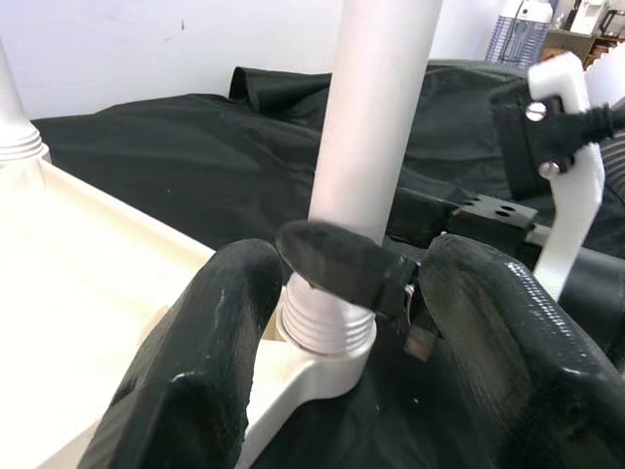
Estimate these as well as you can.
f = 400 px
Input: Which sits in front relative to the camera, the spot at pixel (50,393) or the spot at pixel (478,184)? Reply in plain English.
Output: Should be the spot at pixel (50,393).
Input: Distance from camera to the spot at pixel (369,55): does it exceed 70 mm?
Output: Yes.
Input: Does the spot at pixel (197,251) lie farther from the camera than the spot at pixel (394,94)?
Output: Yes.
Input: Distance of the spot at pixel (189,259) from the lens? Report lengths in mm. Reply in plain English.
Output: It's about 250 mm away.
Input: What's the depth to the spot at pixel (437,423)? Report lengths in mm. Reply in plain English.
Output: Somewhere near 221 mm.
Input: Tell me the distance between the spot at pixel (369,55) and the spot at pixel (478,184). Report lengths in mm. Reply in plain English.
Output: Around 428 mm.
